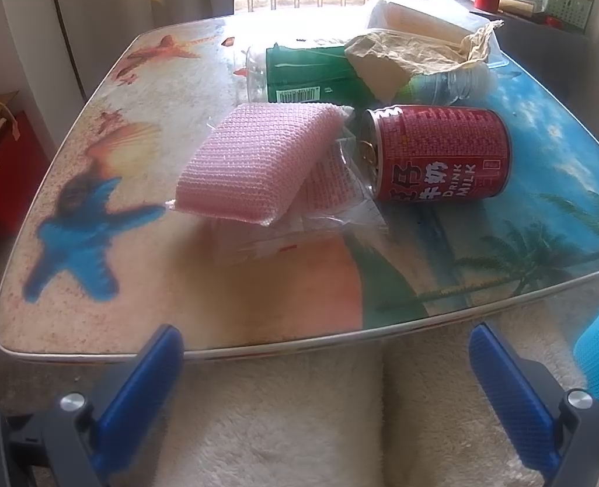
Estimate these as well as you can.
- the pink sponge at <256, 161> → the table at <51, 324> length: 17.1 centimetres.
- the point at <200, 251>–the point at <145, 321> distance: 5.7 centimetres.
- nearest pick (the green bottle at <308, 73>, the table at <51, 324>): The table.
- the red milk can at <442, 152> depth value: 19.3 centimetres.
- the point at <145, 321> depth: 19.4 centimetres.
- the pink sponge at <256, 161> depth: 19.1 centimetres.
